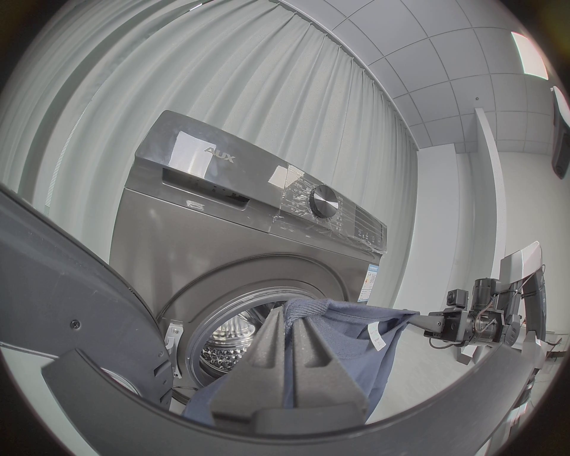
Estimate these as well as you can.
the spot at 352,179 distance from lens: 44.5 in
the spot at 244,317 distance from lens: 20.9 in
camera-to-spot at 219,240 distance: 7.9 in
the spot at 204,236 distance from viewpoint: 7.5 in
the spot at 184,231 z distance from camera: 7.0 in
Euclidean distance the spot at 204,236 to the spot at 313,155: 36.7 in
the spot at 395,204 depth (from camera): 61.6 in
